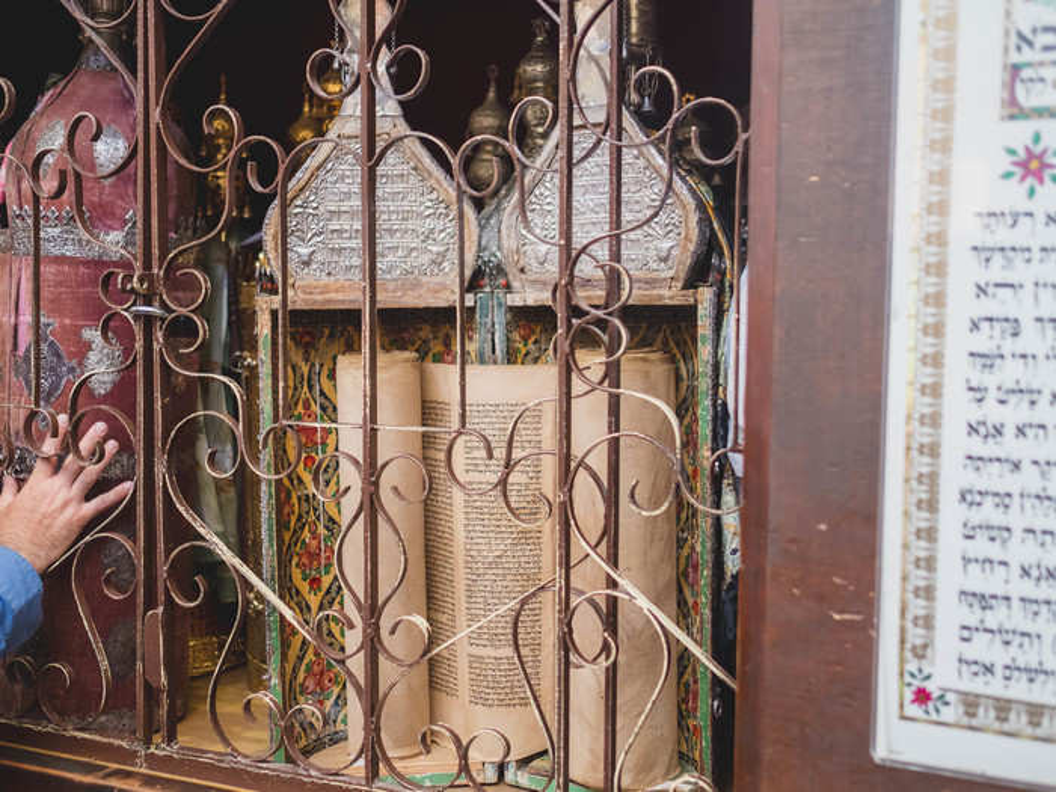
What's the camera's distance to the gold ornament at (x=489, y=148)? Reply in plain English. The estimated depth of the gold ornament at (x=489, y=148) from the camera is 209.8 cm.
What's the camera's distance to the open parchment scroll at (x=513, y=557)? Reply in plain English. The estimated depth of the open parchment scroll at (x=513, y=557) from the camera is 185.0 cm.
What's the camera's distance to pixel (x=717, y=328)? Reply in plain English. The estimated depth of pixel (x=717, y=328) from the camera is 182.0 cm.
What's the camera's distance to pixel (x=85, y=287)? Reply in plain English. The estimated depth of pixel (x=85, y=287) from the camera is 189.7 cm.
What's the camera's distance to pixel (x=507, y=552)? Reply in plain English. The estimated depth of pixel (x=507, y=552) from the camera is 185.0 cm.
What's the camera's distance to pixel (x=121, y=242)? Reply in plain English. The estimated depth of pixel (x=121, y=242) from the camera is 190.4 cm.
